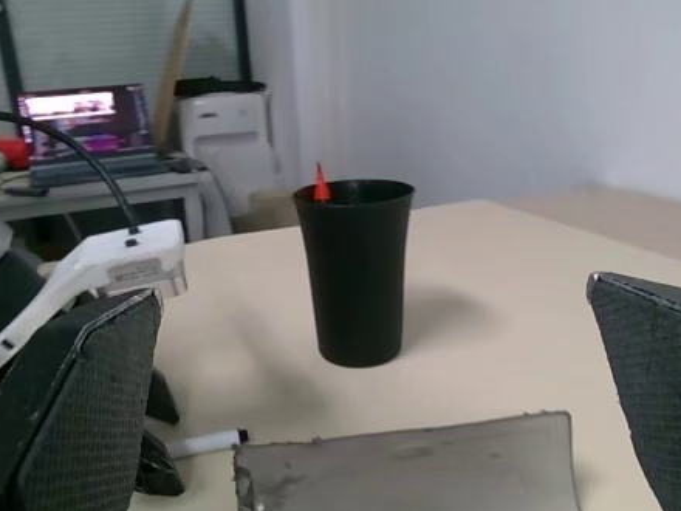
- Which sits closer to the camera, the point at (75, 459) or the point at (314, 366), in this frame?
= point at (75, 459)
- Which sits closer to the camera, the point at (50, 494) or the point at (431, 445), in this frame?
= point at (50, 494)
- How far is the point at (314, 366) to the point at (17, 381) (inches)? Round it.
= 14
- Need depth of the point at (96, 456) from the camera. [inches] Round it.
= 3
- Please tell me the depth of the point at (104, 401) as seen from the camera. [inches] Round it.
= 3
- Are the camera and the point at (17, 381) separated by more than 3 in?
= no
